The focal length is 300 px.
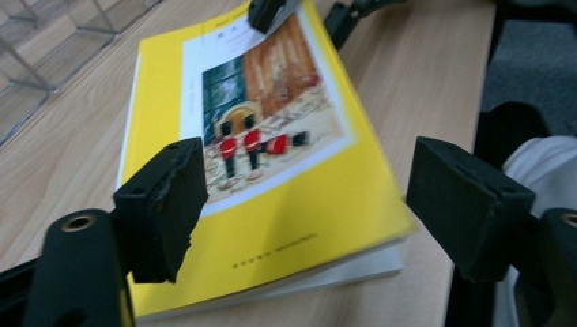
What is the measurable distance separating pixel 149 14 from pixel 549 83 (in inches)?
54.18

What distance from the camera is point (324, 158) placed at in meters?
0.14

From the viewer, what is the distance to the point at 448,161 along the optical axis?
0.08m

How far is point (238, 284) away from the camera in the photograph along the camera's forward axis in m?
0.13

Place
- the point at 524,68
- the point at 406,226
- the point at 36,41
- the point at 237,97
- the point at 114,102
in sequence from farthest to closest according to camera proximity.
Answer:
the point at 524,68
the point at 36,41
the point at 114,102
the point at 237,97
the point at 406,226

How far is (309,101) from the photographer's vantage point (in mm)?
159

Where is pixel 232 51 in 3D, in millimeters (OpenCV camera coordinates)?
(-41, -82, 214)

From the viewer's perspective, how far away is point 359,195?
0.418ft

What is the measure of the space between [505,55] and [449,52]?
1266 mm

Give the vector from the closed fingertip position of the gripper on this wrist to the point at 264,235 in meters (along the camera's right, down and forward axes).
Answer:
(-0.021, 0.025, 0.021)

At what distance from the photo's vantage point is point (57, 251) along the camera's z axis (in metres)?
0.06

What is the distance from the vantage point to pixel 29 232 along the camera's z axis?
17.6cm

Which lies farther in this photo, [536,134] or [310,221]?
[536,134]

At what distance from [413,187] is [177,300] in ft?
0.38

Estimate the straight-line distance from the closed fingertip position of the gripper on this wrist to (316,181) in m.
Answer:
0.02

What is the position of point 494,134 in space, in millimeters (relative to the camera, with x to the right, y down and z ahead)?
(209, -30, 297)

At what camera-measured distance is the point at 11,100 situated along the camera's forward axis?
240mm

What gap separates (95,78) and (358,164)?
24.2 cm

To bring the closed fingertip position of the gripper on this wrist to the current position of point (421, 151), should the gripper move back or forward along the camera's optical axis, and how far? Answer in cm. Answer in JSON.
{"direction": "back", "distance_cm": 2.0}

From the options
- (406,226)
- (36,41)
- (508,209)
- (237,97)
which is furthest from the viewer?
(36,41)

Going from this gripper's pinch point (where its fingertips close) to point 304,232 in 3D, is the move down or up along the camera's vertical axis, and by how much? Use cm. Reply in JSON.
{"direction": "down", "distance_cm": 2.2}

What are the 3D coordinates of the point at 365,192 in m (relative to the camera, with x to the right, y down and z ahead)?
(0.033, 0.012, 0.127)

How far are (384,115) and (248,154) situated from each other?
0.343 ft

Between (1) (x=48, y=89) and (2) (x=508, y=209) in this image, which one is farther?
(1) (x=48, y=89)

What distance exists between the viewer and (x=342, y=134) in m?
0.14

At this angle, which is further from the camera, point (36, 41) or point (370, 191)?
point (36, 41)

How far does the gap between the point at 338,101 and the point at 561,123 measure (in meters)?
1.23
